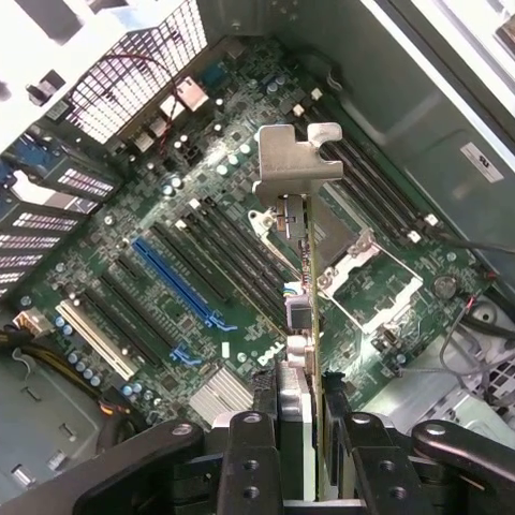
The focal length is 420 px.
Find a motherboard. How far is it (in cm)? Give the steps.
Position in the image: (163, 297)
Opposite edges: (116, 386), (378, 150)
Apparent span = √((378 - 116)² + (386 - 150)²) = 353 px
True span ≈ 30.5 cm
Depth = focal length × true span / apparent span = 420 × 30.5 / 353 = 36.3 cm
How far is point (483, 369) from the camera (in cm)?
38.4
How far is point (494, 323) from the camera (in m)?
0.390
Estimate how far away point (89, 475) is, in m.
0.084
